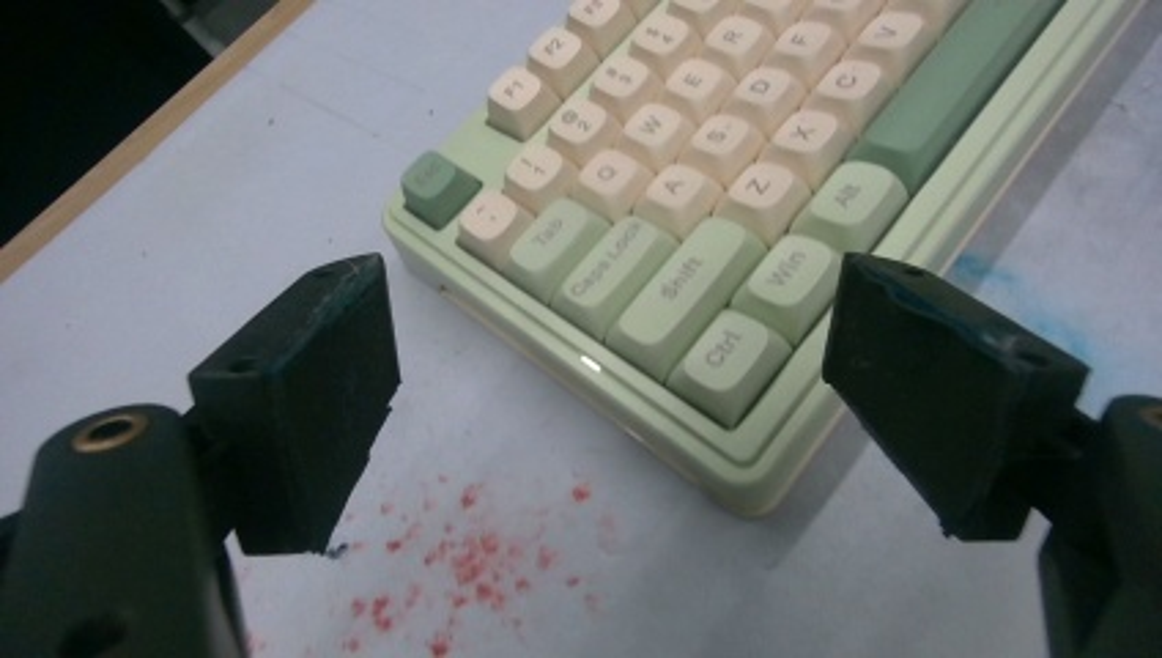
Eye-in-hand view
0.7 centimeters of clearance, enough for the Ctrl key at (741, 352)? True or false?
False.
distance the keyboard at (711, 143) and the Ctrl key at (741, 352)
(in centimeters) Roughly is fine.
Just about 6 centimeters.
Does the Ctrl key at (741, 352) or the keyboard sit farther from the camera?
Probably the keyboard.
